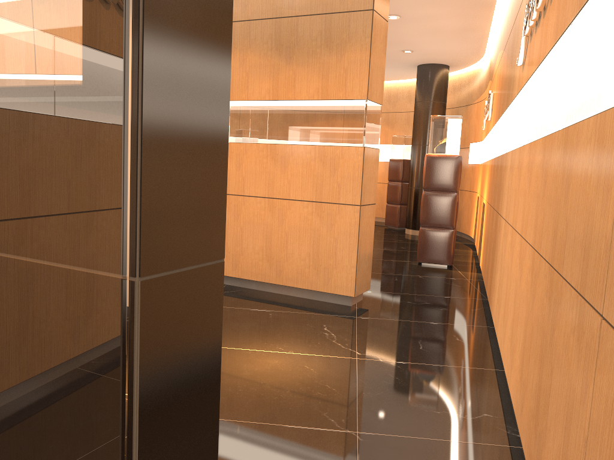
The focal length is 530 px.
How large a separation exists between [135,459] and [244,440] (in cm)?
100

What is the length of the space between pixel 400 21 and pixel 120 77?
677 cm

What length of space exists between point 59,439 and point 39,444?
62 millimetres

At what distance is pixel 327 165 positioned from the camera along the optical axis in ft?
15.8

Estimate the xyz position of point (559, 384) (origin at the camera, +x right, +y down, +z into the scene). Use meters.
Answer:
(0.80, 0.49, 1.68)

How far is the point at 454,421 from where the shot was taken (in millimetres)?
2715

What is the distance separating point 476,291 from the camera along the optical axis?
574cm

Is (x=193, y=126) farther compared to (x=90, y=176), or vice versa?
(x=193, y=126)

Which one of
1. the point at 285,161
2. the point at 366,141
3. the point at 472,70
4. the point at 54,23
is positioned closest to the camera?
the point at 54,23

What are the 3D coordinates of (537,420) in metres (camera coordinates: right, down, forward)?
(0.87, 0.72, 2.00)

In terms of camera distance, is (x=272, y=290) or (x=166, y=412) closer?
(x=166, y=412)

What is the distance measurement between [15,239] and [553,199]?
72.3 inches

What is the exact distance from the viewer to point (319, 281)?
4.94 metres

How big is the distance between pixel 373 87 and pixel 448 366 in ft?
8.15

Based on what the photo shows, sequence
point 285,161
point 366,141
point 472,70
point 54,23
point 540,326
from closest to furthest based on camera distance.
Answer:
point 54,23, point 540,326, point 366,141, point 285,161, point 472,70

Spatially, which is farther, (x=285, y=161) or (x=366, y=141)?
(x=285, y=161)

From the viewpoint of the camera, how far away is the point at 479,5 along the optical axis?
6.48 m

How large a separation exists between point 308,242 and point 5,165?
4.00 metres

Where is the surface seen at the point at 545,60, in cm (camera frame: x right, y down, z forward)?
(117, -83, 261)

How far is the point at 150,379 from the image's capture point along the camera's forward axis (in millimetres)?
1512

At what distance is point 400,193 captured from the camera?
1131 cm

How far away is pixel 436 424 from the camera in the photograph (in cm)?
267

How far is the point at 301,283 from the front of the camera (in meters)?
5.03
